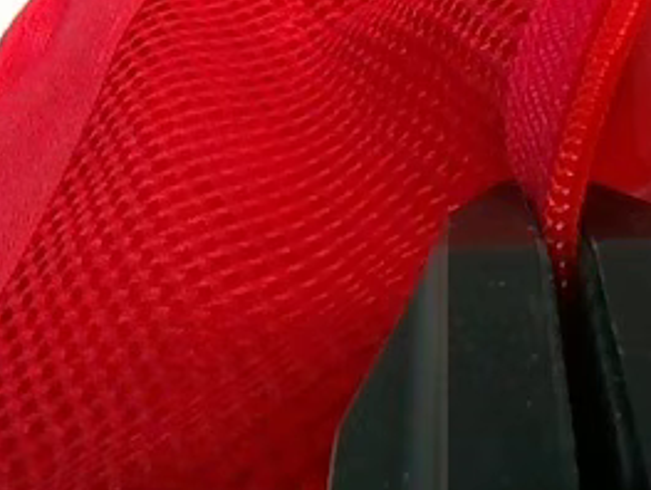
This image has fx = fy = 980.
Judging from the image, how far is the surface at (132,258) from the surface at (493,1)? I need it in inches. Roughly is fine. 2
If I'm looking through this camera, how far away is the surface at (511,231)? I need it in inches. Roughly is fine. 3
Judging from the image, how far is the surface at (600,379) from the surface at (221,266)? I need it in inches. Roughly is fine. 2
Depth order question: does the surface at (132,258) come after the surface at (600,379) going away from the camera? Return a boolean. True
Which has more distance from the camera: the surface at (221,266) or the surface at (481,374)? surface at (221,266)
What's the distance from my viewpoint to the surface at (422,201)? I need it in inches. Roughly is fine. 4
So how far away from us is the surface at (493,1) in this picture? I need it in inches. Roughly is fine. 4
